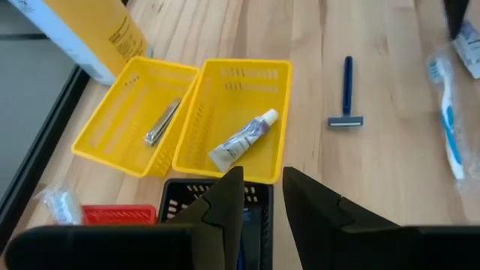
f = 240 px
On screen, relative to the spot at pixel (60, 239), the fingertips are higher.
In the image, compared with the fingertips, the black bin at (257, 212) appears lower.
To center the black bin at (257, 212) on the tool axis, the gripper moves 1 cm right and 12 cm down.
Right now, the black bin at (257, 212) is 17 cm from the gripper tips.
